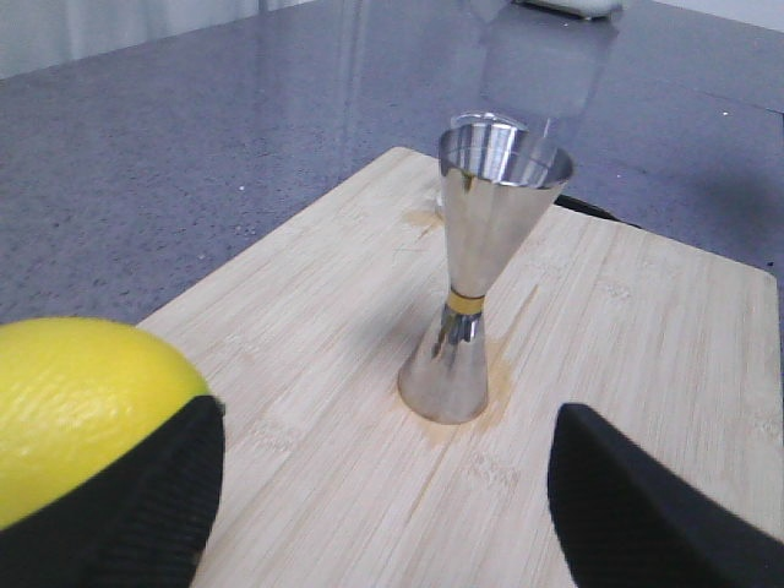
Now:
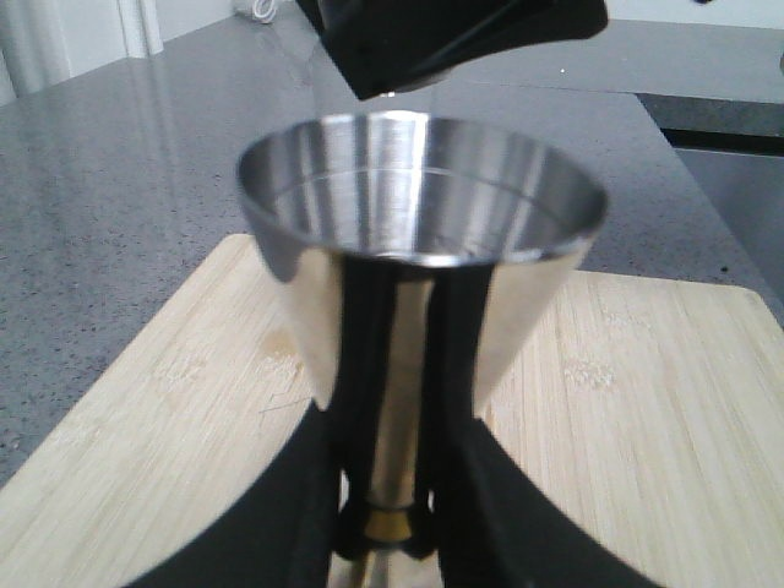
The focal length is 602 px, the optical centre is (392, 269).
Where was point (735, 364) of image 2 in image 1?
[724, 311]
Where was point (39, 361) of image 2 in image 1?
[268, 193]
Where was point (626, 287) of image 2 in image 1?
[673, 248]
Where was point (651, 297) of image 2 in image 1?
[688, 259]
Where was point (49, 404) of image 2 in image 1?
[272, 218]
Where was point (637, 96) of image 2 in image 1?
[782, 116]
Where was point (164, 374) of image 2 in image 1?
[344, 215]
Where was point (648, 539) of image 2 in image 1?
[604, 369]
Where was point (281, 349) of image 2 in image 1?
[414, 221]
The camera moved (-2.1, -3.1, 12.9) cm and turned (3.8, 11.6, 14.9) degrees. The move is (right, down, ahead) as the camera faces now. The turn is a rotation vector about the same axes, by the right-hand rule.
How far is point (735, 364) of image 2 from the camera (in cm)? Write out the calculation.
Match in image 1: (724, 311)
Lens distortion: small
Corrected for the turn = (724, 311) rotated by (-3.8, -11.6, -14.9) degrees = (585, 281)
Shift in x = 585 − 735 = -150 px
Pixels from centre = 585 − 392 = 193 px
Depth = (focal length × move right − pixels from centre × move ahead) ÷ shift = (602 × (-2.1) − 193 × 12.9) ÷ (-150) = (-1264.2 − 2489.7) ÷ (-150) = -3753.9 ÷ (-150) = 25.0 cm
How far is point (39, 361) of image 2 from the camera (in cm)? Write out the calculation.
Match in image 1: (268, 193)
Lens distortion: small
Corrected for the turn = (268, 193) rotated by (-3.8, -11.6, -14.9) degrees = (124, 282)
Shift in x = 124 − 39 = 85 px
Pixels from centre = 124 − 392 = -268 px
Depth = (focal length × move right − pixels from centre × move ahead) ÷ shift = (602 × (-2.1) − (-268) × 12.9) ÷ 85 = (-1264.2 − (-3457.2)) ÷ 85 = 2193 ÷ 85 = 25.8 cm
